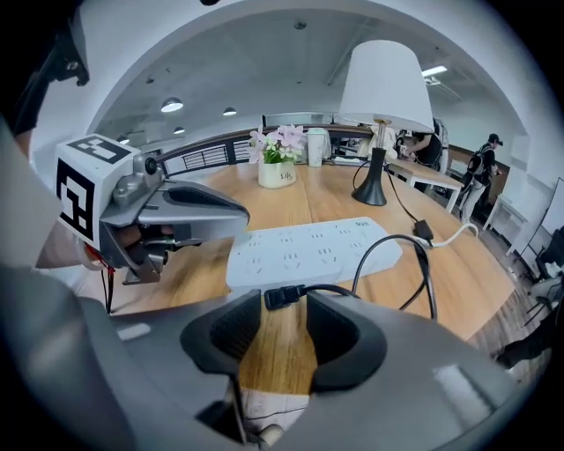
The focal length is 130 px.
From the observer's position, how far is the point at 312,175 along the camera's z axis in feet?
1.659

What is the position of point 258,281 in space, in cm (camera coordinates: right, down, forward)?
(-2.3, 5.5, 12.6)

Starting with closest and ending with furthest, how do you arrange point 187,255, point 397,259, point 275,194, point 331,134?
point 397,259
point 187,255
point 275,194
point 331,134

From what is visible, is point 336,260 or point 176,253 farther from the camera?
point 176,253

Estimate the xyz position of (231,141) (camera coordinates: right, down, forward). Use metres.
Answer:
(-0.385, -0.653, 0.892)

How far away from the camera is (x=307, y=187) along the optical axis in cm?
40.0

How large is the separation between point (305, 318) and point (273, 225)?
16.4 centimetres

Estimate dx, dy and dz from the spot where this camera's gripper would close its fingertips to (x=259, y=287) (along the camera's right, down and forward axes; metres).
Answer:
(-0.014, 0.008, 0.017)

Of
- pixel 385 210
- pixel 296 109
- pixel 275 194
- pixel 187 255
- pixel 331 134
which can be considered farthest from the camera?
pixel 296 109

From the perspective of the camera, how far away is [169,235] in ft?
0.331

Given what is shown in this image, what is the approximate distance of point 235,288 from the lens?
123 mm

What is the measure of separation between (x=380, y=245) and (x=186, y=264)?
0.284m

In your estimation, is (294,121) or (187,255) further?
(294,121)

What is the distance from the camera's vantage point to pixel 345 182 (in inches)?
16.87

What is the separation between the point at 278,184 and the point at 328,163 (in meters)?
0.465

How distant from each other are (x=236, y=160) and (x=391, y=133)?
118.7 centimetres

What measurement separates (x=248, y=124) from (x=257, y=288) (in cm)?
628.5

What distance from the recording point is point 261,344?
10.0 centimetres

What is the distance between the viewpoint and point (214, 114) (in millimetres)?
3963

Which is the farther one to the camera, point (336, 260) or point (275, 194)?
point (275, 194)

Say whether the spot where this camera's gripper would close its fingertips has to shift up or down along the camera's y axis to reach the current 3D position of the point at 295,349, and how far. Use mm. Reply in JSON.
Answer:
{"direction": "down", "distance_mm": 59}

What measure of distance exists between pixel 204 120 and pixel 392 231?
6.643 m

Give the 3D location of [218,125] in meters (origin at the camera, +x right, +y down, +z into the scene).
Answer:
(-2.547, -4.118, 4.405)

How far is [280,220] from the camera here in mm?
259

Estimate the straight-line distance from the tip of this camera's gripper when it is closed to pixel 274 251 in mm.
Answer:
55

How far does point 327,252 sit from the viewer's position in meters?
0.148

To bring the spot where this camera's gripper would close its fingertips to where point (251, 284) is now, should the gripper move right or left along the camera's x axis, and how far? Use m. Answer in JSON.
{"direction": "left", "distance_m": 0.022}
